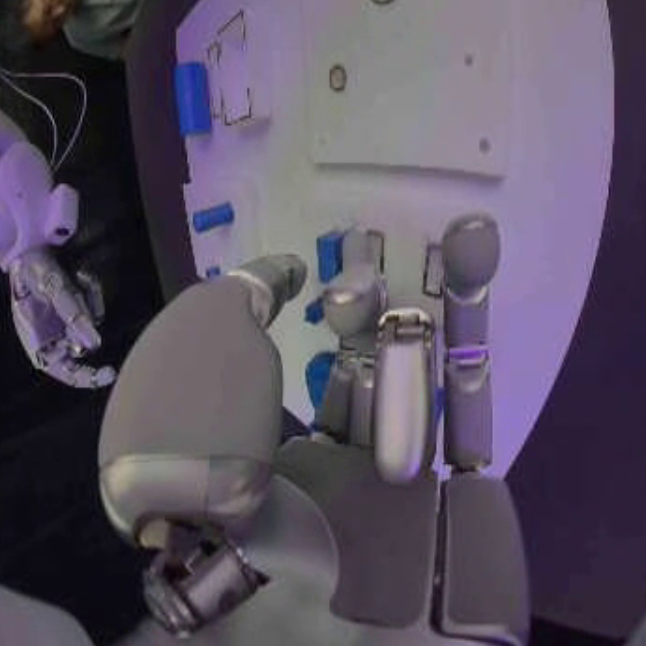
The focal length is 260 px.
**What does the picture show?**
A grey robotic hand reaches over a pale table with several blue pieces and white panels on it.

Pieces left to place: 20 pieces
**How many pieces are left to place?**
20 pieces

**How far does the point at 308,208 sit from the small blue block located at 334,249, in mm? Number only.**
42

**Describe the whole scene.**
A large grey robot hand is seen from its wrist, with its fingers over a pale, curved-edge table under purplish light. Blue pieces and white panels lie on the table. Another robotic hand hangs at the left against a dark background.

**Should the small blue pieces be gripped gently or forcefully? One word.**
Gently

